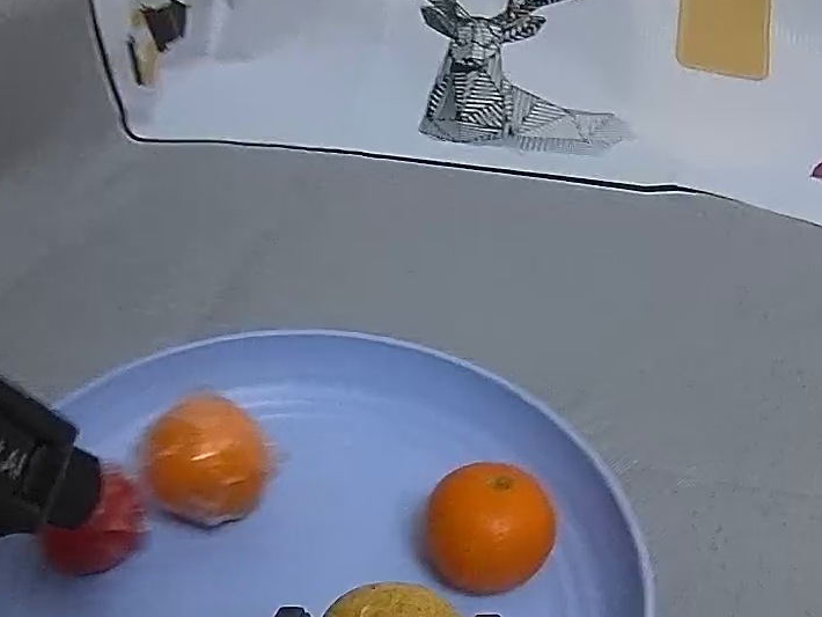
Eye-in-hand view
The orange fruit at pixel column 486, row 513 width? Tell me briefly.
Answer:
Probably around 0.038 metres.
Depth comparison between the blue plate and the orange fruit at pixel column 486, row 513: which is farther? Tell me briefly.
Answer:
Farther: the blue plate
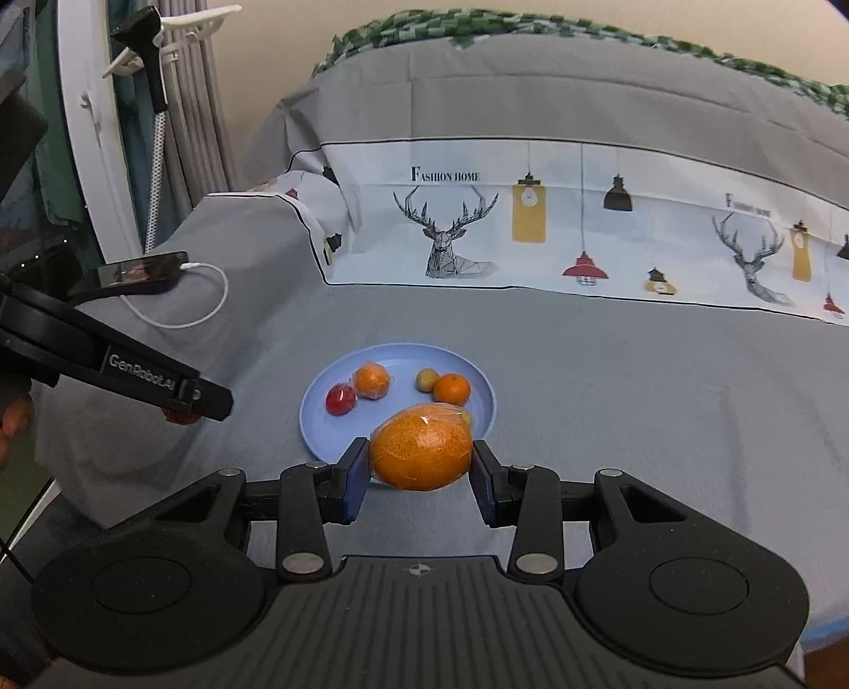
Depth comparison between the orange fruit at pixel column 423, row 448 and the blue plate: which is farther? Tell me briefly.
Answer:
Farther: the blue plate
